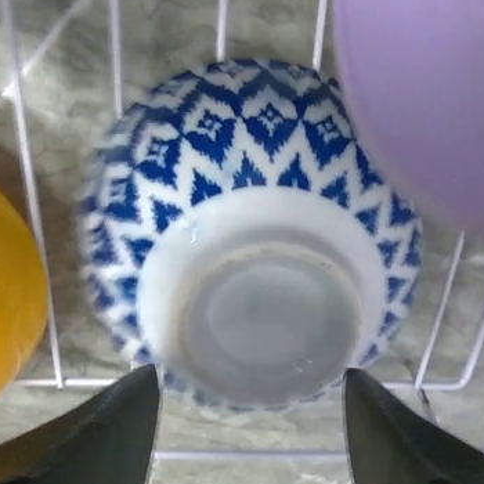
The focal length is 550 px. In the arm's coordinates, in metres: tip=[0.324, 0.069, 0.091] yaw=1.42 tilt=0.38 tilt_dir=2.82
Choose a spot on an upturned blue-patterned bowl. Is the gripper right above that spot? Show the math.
Upturned blue-patterned bowl: pixel (257, 249)
Going straight down, the gripper lands at: (248, 381)
Error right in the picture ≈ 0.003 m
Error up in the picture ≈ 0.038 m
Picture right, in the arm's axes = (cos(yaw), sin(yaw)) = (cos(1.42), sin(1.42)) = (0.150, 0.989)
Picture up, in the arm's axes = (-sin(yaw), cos(yaw)) = (-0.989, 0.150)
Move = error right × picture right + error up × picture up = 0.003 × (0.150, 0.989) + 0.038 × (-0.989, 0.150) = (-0.037, 0.009) m
Target = tip + move = (0.324, 0.069) + (-0.037, 0.009) = (0.287, 0.078) m
Distance to move = √((-0.037)² + 0.009²) = 0.038 m
Lined up (within 0.02 m)? 0.038 ≥ 0.02, so no
